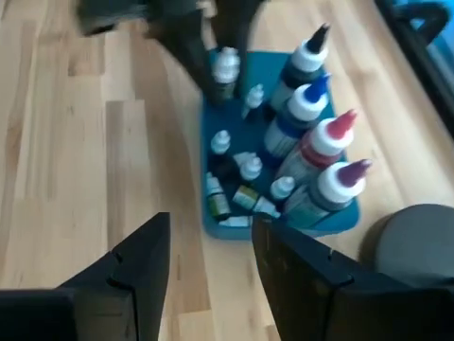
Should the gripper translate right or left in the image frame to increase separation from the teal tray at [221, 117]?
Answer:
left
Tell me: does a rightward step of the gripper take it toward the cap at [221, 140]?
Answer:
yes
